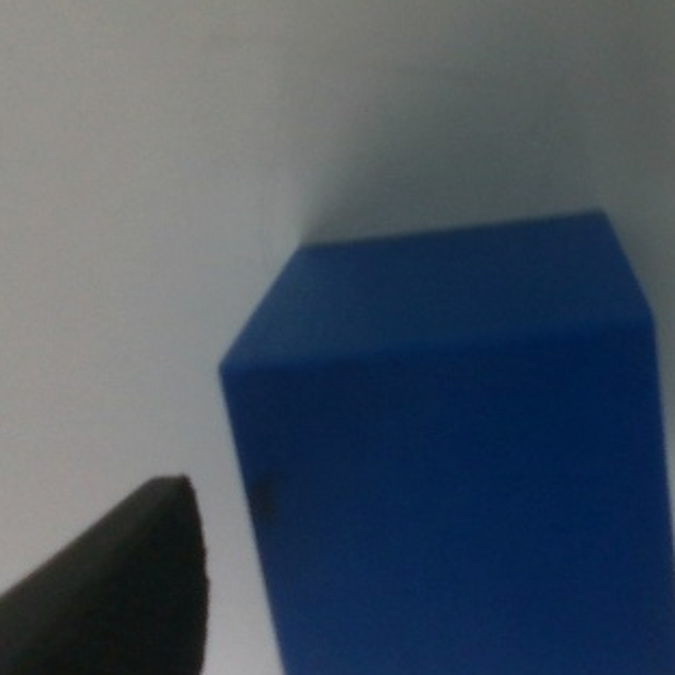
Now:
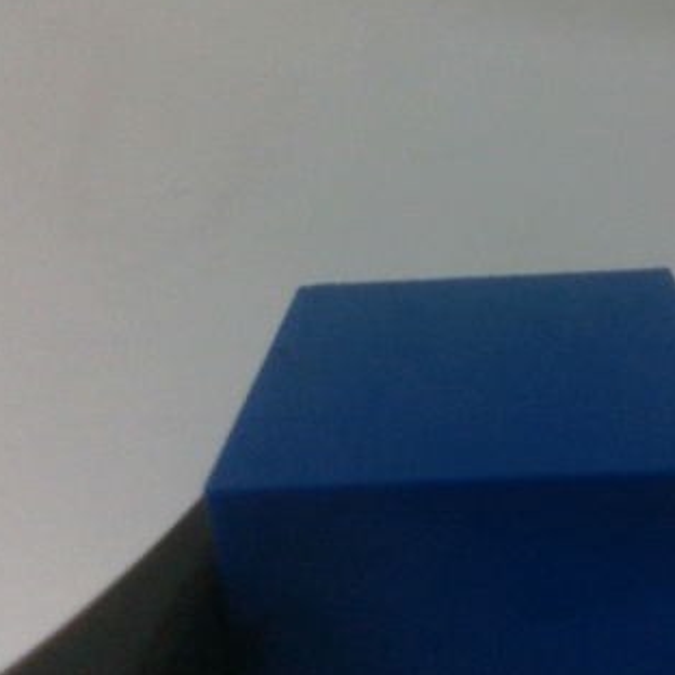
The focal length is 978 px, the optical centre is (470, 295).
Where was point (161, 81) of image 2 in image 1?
[353, 87]
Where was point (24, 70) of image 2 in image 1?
[175, 90]
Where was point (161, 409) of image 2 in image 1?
hidden
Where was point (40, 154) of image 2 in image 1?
[203, 198]
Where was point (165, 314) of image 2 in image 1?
hidden
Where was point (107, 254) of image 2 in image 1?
hidden
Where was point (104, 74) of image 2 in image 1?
[279, 86]
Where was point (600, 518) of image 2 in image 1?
moved
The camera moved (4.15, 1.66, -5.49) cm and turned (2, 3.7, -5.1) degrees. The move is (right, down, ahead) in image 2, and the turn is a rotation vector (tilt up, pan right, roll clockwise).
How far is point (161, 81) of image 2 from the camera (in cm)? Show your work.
Match in image 1: (353, 87)
Lens distortion: small
With the camera's turn undone = (353, 87) rotated by (-2, -3.7, 5.1) degrees = (307, 108)
Shift in x = 307 − 161 = 146 px
Pixels from centre = 307 − 470 = -163 px
Depth = (focal length × move right − pixels from centre × move ahead) ÷ shift = (978 × 4.15 − (-163) × (-5.49)) ÷ 146 = (4058.7 − 894.87) ÷ 146 = 3163.83 ÷ 146 = 21.7 cm
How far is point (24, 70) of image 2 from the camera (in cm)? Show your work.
Match in image 1: (175, 90)
Lens distortion: small
With the camera's turn undone = (175, 90) rotated by (-2, -3.7, 5.1) degrees = (125, 93)
Shift in x = 125 − 24 = 101 px
Pixels from centre = 125 − 470 = -345 px
Depth = (focal length × move right − pixels from centre × move ahead) ÷ shift = (978 × 4.15 − (-345) × (-5.49)) ÷ 101 = (4058.7 − 1894.05) ÷ 101 = 2164.65 ÷ 101 = 21.4 cm
